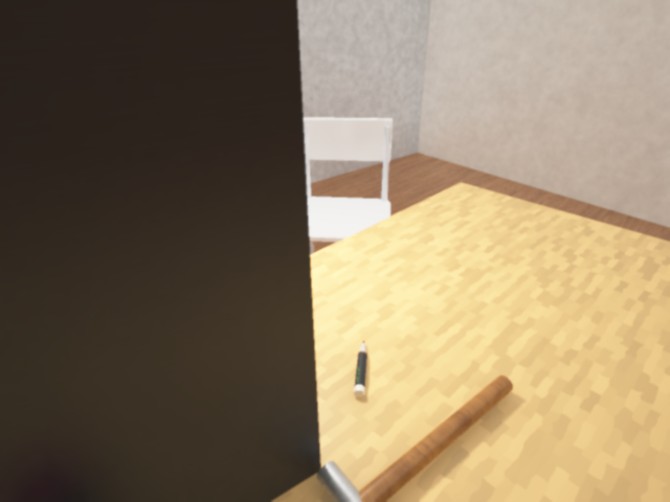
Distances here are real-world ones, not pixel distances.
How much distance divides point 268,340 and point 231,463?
14.1 centimetres

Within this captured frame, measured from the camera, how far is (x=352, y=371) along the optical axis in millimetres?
624

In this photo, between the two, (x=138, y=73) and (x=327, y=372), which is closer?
(x=138, y=73)

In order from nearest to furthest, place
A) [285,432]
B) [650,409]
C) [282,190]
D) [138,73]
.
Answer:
[138,73] < [282,190] < [285,432] < [650,409]

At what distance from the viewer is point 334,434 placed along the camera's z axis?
20.95 inches

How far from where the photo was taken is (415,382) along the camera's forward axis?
605 millimetres

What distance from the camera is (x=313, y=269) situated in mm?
873

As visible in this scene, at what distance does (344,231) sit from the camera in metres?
1.755

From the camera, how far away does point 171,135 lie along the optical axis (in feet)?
0.796

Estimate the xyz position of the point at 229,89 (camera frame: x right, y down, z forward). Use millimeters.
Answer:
(-64, -98, 250)

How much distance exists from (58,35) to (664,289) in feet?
3.238

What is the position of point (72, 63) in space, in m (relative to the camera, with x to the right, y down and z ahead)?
(-0.129, -0.093, 0.204)

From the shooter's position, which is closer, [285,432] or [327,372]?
[285,432]

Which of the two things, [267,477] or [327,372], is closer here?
[267,477]

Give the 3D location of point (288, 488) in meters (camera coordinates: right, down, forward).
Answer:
(-0.053, 0.270, 0.469)

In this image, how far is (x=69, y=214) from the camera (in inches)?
9.10

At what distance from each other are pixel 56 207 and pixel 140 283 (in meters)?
0.069

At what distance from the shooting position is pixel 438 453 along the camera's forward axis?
491 mm

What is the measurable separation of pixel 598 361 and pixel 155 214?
669 mm

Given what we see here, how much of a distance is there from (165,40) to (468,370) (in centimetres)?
57.7

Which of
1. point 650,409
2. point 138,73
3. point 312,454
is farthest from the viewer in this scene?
point 650,409

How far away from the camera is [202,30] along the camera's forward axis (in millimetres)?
229

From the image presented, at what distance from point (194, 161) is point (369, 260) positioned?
2.187ft
